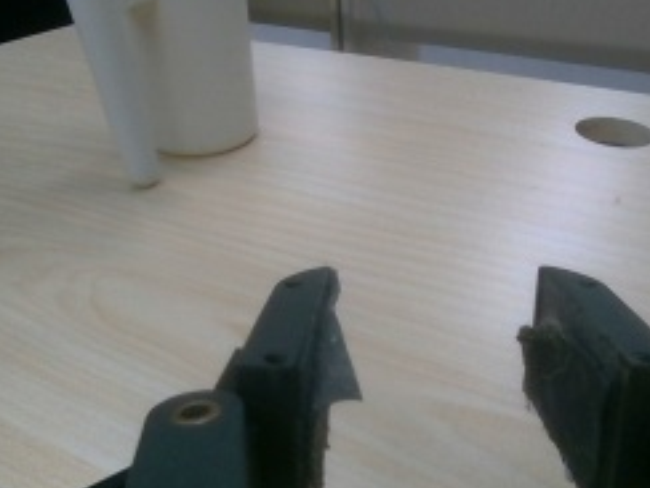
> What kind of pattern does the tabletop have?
Light wood grain
> Which is more close to camera, the cup at pixel (185, 46) or pixel (161, 297)?
pixel (161, 297)
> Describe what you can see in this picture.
A dark two-fingered gripper is held over a light wood-grain table, with a white cylindrical object with a handle-like part standing toward the back left and a round hole in the tabletop at the right.
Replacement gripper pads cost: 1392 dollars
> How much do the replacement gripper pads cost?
1392 dollars
> Please compute the straight-line distance between pixel (246, 268) and the cup at pixel (185, 46). Roughly is fine. Say it as you would aloud.
one hundred thirty-two millimetres
> what depth is pixel (411, 76) at
Roughly is fine. Say it as you would aloud.
four hundred sixty-four millimetres
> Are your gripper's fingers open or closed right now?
They are open, with a gap between them.
